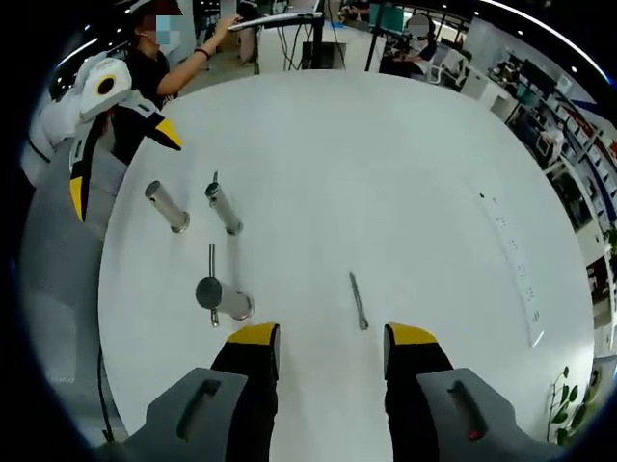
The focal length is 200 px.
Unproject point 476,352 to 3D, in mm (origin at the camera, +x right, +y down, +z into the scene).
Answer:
(167, 127, 143)

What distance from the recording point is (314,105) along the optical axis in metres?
0.311

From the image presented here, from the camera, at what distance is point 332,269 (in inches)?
7.09

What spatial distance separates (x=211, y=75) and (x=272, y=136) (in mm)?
2873

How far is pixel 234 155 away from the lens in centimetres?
24.1

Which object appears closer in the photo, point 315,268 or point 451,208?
point 315,268

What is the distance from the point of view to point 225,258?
178 mm

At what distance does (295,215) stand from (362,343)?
137 millimetres

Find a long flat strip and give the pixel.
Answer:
(511, 255)

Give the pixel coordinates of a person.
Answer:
(148, 75)

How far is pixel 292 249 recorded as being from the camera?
18.7 cm

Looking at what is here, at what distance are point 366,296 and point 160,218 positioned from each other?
24.9 centimetres

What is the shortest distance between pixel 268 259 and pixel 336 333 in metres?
0.089

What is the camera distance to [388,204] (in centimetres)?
21.8

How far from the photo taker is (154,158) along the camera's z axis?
0.241 meters

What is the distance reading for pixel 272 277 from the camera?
0.173 meters

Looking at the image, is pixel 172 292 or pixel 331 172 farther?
pixel 331 172

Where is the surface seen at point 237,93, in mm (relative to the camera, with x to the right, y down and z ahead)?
(-180, -306, 336)

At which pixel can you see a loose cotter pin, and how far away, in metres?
(359, 300), 0.168 metres
